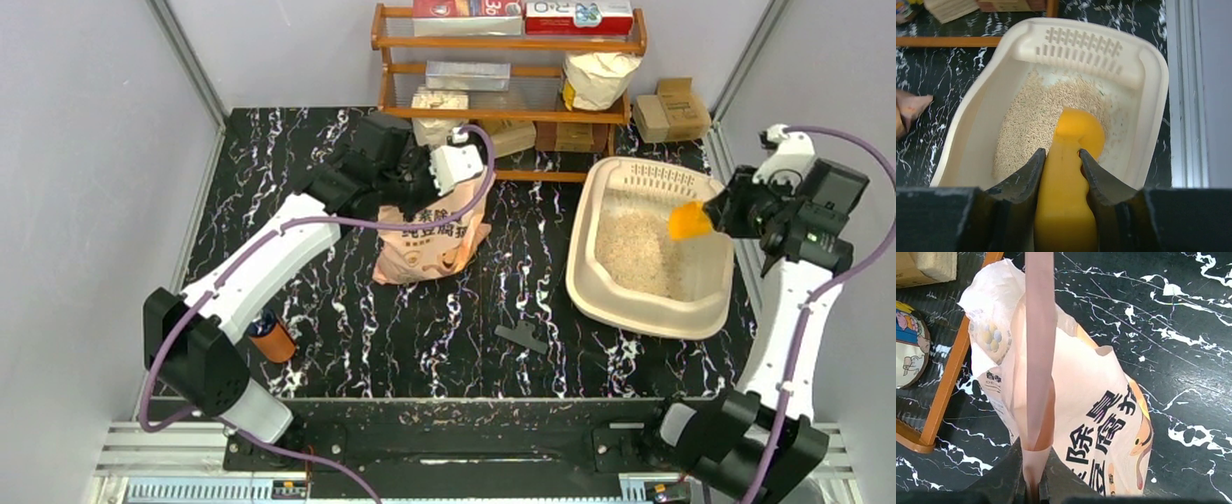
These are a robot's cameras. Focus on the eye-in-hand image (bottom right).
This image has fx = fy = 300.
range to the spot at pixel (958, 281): 16.9 inches
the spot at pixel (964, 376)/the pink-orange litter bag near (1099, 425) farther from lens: the spot at pixel (964, 376)
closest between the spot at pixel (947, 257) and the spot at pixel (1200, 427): the spot at pixel (1200, 427)
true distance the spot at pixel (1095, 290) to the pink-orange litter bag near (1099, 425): 9.1 inches
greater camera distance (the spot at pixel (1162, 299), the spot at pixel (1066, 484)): the spot at pixel (1162, 299)
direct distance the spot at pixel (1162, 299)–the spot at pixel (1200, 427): 5.8 inches
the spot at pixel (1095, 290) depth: 14.8 inches
